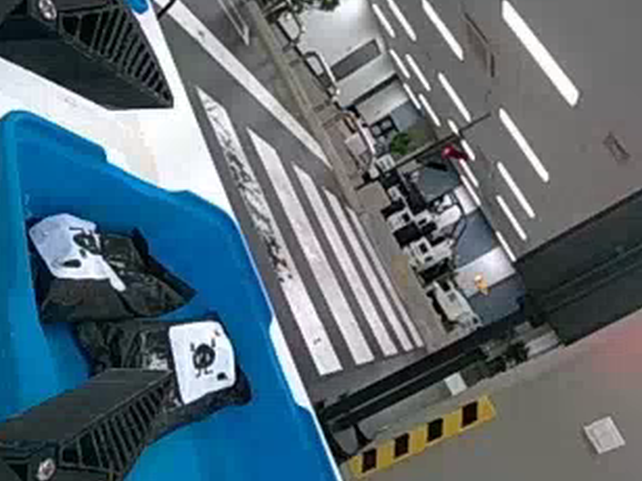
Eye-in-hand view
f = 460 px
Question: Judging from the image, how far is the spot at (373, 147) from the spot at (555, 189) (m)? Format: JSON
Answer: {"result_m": 3.481}

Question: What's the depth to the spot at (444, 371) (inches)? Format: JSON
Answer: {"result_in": 89.2}

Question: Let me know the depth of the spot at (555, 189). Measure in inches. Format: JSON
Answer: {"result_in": 241.2}

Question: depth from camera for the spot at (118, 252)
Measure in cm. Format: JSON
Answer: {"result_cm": 35.3}

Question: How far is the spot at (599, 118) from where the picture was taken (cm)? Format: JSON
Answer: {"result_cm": 392.6}

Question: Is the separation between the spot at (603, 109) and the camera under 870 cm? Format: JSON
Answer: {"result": true}

